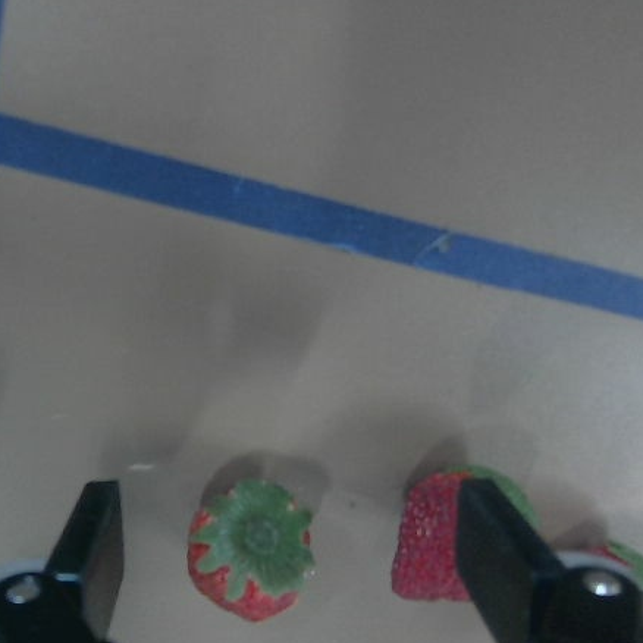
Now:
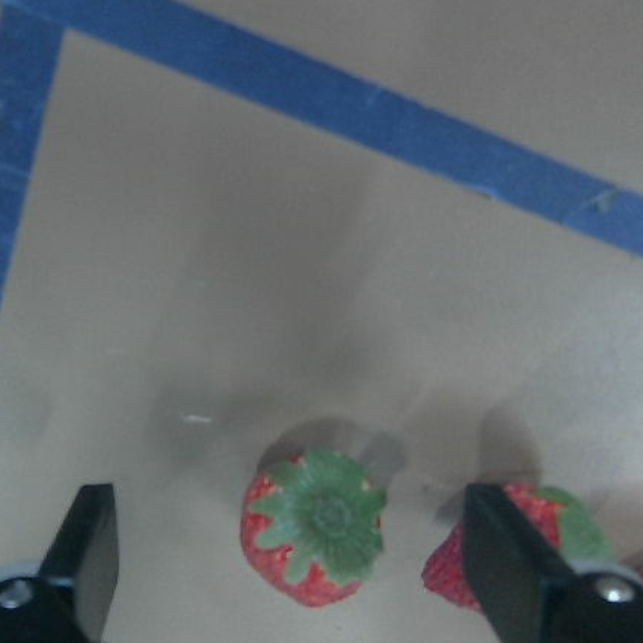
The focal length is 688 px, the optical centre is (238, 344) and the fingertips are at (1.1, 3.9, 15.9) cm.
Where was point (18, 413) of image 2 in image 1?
out of view
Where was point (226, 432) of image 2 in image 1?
[168, 475]
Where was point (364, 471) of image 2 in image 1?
[289, 495]
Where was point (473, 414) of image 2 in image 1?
[379, 433]
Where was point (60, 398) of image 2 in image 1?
[17, 463]
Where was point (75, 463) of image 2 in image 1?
[37, 520]
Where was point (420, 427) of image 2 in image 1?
[335, 451]
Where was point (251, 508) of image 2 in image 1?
[192, 539]
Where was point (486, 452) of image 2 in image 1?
[398, 464]
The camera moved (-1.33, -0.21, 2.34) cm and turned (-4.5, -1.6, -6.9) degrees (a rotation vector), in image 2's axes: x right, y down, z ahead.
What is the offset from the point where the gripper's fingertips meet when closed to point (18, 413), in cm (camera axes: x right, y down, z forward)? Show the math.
Same point in image 1: out of view, so can't triangulate
Depth by eye ~ 14.8 cm
Right of the camera = (x - centre x) * depth / focal length = (18 - 238) * 14.8 / 688 = -4.7 cm
Down from the camera = (y - centre y) * depth / focal length = (413 - 344) * 14.8 / 688 = 1.5 cm
Offset = (right, down, depth) - fingertips = (-4.7, 1.5, 14.8) - (1.1, 3.9, 15.9) = (-5.8, -2.4, -1.1) cm
Between the fingers? no
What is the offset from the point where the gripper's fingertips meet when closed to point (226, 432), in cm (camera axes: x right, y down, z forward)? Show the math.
Same point in image 1: (168, 475)
Lens distortion: small
With the camera's turn undone = (168, 475) rotated by (4.5, 1.6, 6.9) degrees = (176, 412)
Disparity in x = 176 - 226 = -50 px
Pixels from centre = 176 - 238 = -62 px
Depth = (focal length * move right - pixels from centre * move ahead) / disparity = (688 * (-1.33) - (-62) * 2.34) / (-50) = (-915.04 - (-145.08)) / (-50) = -769.96 / (-50) = 15.4 cm
Right of the camera = (x - centre x) * depth / focal length = (226 - 238) * 15.4 / 688 = -0.3 cm
Down from the camera = (y - centre y) * depth / focal length = (432 - 344) * 15.4 / 688 = 2.0 cm
Offset = (right, down, depth) - fingertips = (-0.3, 2.0, 15.4) - (1.1, 3.9, 15.9) = (-1.4, -1.9, -0.5) cm
Between the fingers? no
